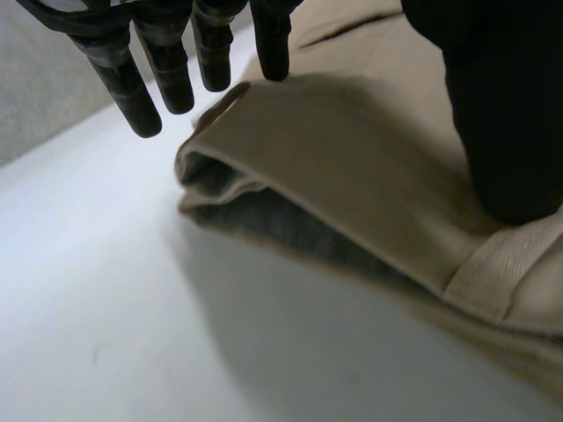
* **depth of pixel (243, 18):** 0.625 metres
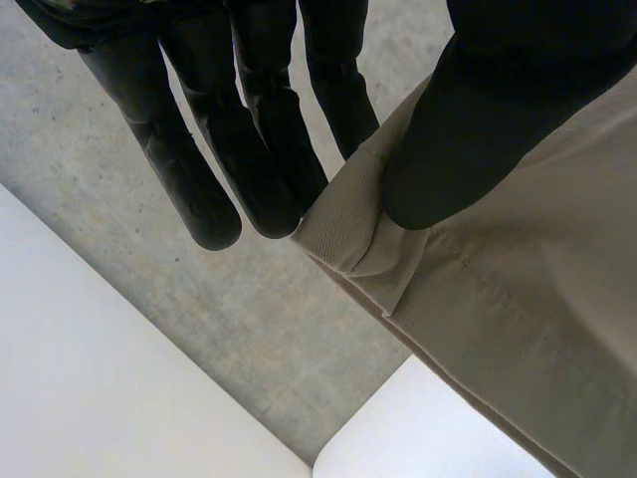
* **depth of pixel (208, 339):** 0.768 metres
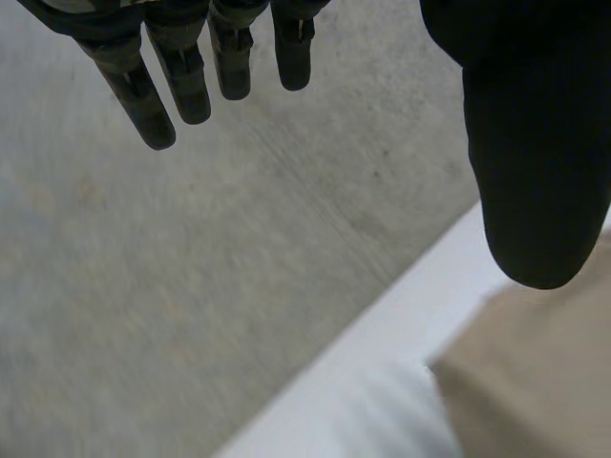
* **depth of pixel (202, 360):** 0.543 metres
